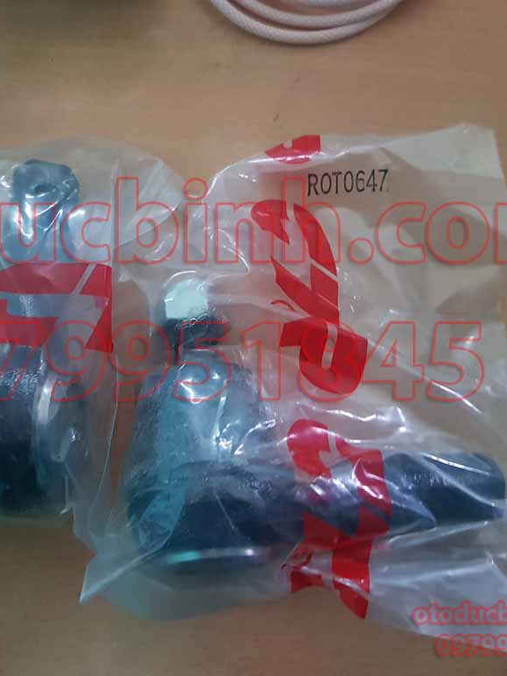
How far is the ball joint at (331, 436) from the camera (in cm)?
20.2
